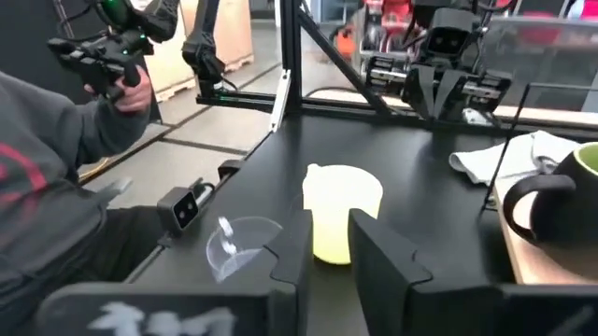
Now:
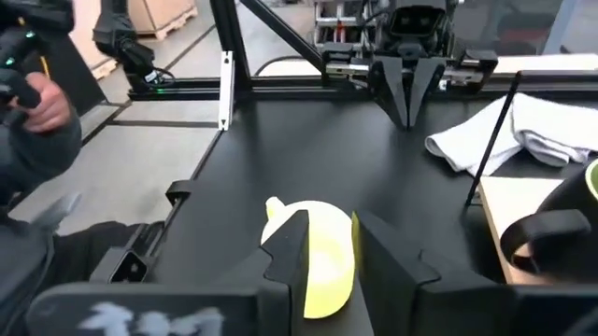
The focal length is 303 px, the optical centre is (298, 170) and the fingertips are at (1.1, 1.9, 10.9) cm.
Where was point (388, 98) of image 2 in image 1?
[419, 99]
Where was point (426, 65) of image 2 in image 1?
[451, 75]
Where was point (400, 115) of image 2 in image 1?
[428, 108]
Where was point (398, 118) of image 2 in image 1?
[426, 110]
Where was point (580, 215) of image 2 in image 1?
[567, 177]
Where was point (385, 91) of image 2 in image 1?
[417, 94]
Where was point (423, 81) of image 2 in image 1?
[448, 86]
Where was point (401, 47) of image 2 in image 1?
[433, 60]
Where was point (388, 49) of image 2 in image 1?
[423, 61]
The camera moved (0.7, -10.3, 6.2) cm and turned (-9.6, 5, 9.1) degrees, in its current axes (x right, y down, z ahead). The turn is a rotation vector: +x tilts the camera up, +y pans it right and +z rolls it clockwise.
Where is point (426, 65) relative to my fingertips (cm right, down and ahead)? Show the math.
Same point in image 1: (451, 75)
Lens distortion: small
With the camera's turn undone = (451, 75) rotated by (9.6, -5, -9.1) degrees = (408, -2)
Shift in y = -2 - 65 = -67 px
Pixels from centre = -2 - 170 = -172 px
Depth = (focal length × move down - pixels from centre × move ahead) / shift = (303 × (-10.3) - (-172) × 6.2) / (-67) = (-3120.9 - (-1066.4)) / (-67) = -2054.5 / (-67) = 30.7 cm
Right of the camera ≈ 13.1 cm
Down from the camera ≈ -10.6 cm
From the fingertips = (right, down, depth) - fingertips = (13.1, -10.6, 30.7) - (1.1, 1.9, 10.9) = (12.0, -12.5, 19.8) cm
Would closing now pinch that exact spot? no
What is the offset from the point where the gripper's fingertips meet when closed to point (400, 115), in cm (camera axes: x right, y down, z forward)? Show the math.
Same point in image 1: (428, 108)
Lens distortion: small
With the camera's turn undone = (428, 108) rotated by (9.6, -5, -9.1) degrees = (388, 37)
Shift in y = 37 - 115 = -78 px
Pixels from centre = 37 - 170 = -133 px
Depth = (focal length × move down - pixels from centre × move ahead) / shift = (303 × (-10.3) - (-133) × 6.2) / (-78) = (-3120.9 - (-824.6)) / (-78) = -2296.3 / (-78) = 29.4 cm
Right of the camera = (x - centre x) × depth / focal length = (400 - 298) × 29.4 / 303 = 9.9 cm
Down from the camera = (y - centre y) × depth / focal length = (115 - 170) × 29.4 / 303 = -5.3 cm
From the fingertips = (right, down, depth) - fingertips = (9.9, -5.3, 29.4) - (1.1, 1.9, 10.9) = (8.8, -7.2, 18.5) cm
Would closing now pinch that exact spot? no
